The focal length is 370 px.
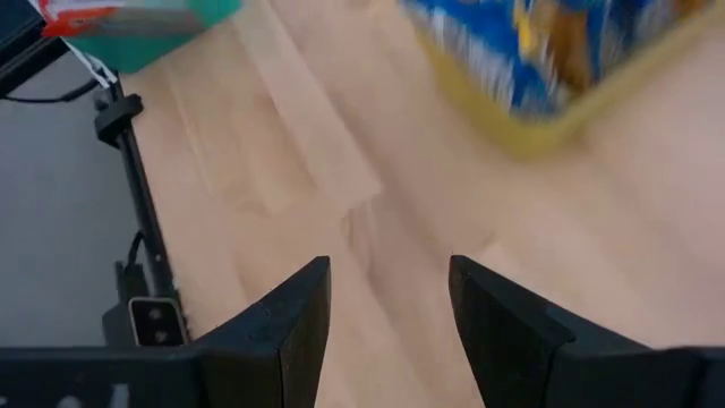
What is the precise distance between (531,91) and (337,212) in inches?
6.48

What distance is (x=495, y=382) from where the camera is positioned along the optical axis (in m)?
0.079

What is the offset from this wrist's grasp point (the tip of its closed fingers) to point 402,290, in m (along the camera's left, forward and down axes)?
(-0.020, 0.149, 0.040)

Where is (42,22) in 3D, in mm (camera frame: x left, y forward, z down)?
(425, 488, -248)

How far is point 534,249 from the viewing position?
0.242 meters

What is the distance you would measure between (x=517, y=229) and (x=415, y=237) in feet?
0.229

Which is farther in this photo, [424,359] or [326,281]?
[424,359]

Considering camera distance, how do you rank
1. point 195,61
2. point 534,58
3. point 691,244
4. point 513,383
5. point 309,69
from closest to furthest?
point 513,383 < point 534,58 < point 691,244 < point 309,69 < point 195,61

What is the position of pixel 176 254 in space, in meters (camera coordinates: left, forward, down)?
(0.163, 0.326, 0.042)

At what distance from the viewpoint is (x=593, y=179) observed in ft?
0.805

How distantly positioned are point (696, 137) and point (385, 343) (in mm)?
244

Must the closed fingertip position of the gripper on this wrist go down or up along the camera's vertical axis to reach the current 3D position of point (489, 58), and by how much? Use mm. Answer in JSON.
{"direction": "up", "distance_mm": 94}

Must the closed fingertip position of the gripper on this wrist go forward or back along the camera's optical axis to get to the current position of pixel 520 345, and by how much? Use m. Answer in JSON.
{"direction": "back", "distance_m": 0.040}

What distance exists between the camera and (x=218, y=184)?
1.107ft

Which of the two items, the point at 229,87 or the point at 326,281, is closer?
the point at 326,281

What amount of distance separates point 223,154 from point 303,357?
1.015ft

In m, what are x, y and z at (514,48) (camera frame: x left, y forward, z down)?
(-0.075, 0.175, -0.076)

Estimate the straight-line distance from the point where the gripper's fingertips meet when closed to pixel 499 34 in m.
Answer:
0.139

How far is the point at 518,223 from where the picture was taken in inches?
9.86

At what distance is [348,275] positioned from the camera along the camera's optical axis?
0.897 feet

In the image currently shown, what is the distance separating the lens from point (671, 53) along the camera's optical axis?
248 millimetres

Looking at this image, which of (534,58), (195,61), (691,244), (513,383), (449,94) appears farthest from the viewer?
(195,61)

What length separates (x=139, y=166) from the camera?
37.5cm

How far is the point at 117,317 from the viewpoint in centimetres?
25.7

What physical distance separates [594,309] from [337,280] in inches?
6.64

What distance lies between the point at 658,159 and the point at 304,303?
10.64 inches

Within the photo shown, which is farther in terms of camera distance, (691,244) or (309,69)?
(309,69)
